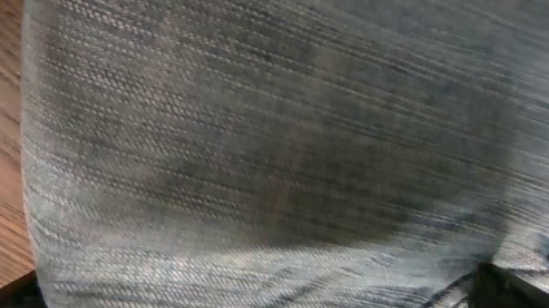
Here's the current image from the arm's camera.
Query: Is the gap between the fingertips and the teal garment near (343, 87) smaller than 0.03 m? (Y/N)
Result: N
